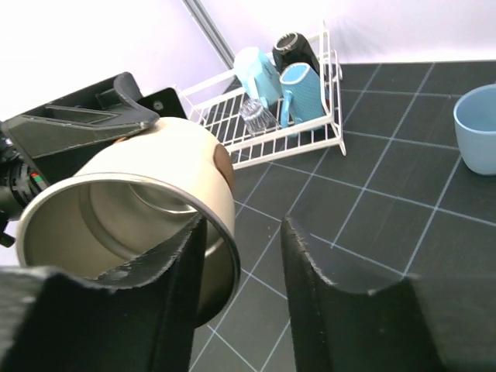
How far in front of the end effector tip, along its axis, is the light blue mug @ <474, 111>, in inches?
9.7 inches.
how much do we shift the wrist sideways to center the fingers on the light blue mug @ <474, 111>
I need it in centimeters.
Right by 29.8 centimeters.
